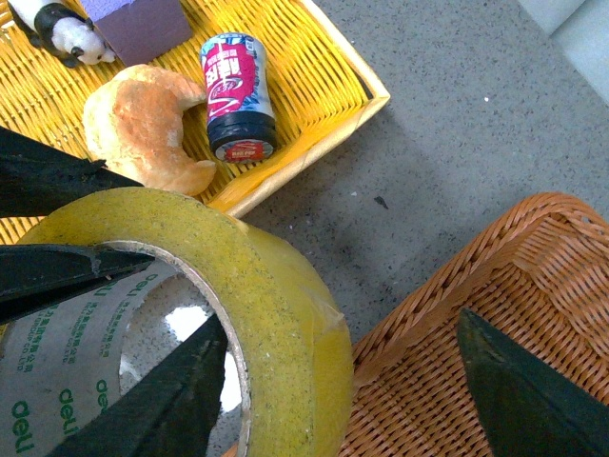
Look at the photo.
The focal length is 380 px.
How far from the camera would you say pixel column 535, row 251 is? 0.259 metres
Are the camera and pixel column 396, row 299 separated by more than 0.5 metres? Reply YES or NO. NO
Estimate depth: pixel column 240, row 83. 0.248 metres
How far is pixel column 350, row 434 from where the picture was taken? 0.255 metres
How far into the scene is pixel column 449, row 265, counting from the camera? 0.223 metres
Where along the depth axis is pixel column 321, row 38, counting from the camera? 0.254 metres
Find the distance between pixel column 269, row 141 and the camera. 0.253 metres
